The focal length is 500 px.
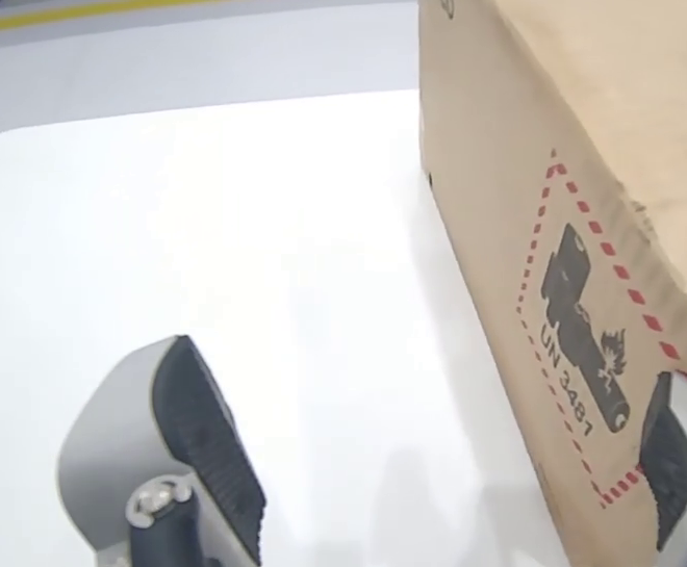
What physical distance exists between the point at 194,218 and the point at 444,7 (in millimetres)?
218

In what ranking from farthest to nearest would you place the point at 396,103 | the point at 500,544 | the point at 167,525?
the point at 396,103 > the point at 500,544 > the point at 167,525

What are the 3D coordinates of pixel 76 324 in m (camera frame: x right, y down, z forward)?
(-0.158, 0.025, 0.326)

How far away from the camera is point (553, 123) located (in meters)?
0.144

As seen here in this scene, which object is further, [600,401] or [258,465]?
[258,465]

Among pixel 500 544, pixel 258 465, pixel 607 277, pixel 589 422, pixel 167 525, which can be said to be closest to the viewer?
pixel 167 525

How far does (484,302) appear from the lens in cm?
26.6

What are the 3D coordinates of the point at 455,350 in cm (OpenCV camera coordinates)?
(6.4, 3.8, 27.9)

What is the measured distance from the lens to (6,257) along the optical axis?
369 mm

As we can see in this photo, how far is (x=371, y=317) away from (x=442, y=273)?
0.056m

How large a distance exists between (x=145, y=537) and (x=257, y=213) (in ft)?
0.995

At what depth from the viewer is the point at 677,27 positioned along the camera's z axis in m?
0.138

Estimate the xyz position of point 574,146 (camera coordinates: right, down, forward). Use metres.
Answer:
(0.063, -0.039, 0.134)

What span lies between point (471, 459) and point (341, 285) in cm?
13.5

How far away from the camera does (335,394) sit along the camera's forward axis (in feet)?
0.892

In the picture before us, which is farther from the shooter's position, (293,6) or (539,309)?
(293,6)

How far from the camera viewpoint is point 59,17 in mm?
2079

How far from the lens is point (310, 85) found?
1695mm

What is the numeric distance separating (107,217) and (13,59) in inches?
75.52

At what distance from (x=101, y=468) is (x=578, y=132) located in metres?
0.133

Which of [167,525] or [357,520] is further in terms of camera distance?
[357,520]

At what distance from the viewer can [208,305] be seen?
0.323 metres

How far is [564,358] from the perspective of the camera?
6.66 inches
